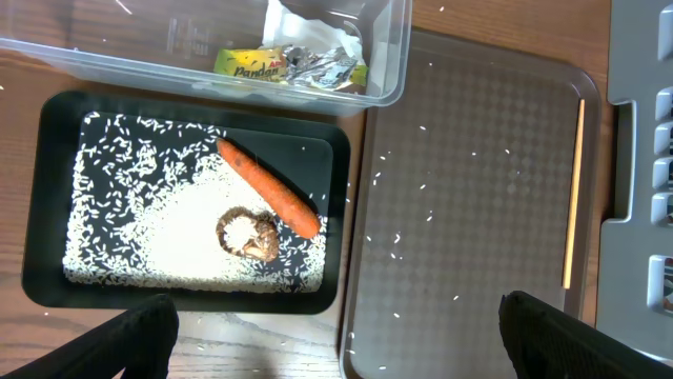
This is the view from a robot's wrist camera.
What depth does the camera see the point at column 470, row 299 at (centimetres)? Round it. 40
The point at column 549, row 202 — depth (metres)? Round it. 0.42
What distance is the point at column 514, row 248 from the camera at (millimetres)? 415
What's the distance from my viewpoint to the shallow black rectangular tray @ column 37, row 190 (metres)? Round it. 0.30
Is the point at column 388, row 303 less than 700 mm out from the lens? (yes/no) yes
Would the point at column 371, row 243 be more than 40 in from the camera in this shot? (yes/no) no
